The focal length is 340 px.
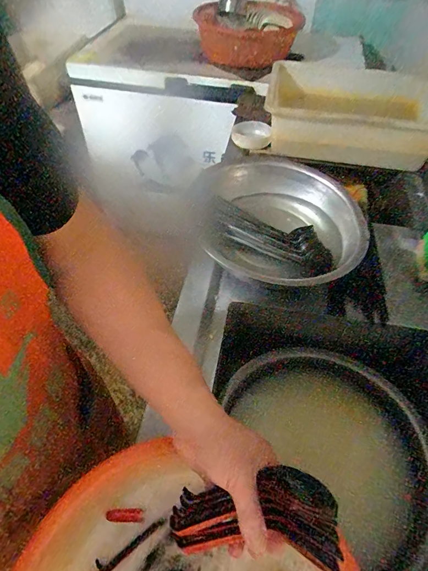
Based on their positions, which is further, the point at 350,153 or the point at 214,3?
the point at 214,3

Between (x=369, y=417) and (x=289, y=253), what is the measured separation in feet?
1.239

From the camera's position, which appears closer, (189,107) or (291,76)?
(291,76)

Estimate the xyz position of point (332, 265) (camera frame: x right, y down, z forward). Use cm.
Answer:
(22.9, -3.9, 66.7)

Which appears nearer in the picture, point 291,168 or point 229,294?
point 229,294

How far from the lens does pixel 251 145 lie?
1024 millimetres

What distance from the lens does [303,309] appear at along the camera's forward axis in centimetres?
70.0

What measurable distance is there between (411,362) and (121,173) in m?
1.255

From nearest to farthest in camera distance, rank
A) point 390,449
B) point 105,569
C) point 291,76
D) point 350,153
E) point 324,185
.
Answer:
point 105,569, point 390,449, point 324,185, point 350,153, point 291,76

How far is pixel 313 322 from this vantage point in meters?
0.707

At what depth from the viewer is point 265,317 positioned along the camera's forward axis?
0.711 meters

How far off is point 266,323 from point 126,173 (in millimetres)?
1014

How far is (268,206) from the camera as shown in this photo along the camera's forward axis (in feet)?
2.752

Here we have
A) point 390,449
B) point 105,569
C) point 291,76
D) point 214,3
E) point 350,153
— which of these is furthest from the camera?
point 214,3

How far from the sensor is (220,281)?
0.709 metres

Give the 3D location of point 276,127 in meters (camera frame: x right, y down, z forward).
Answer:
(0.179, -0.452, 0.986)

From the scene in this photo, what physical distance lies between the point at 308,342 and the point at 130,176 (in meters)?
1.075

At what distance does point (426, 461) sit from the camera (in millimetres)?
649

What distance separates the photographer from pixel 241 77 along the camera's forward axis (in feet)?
3.740

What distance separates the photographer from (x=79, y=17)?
150.6 centimetres

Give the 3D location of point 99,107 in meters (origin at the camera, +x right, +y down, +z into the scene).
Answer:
(-0.469, -0.731, 1.411)

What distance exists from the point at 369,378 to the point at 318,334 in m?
0.137

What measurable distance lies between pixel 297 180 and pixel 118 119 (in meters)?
0.940
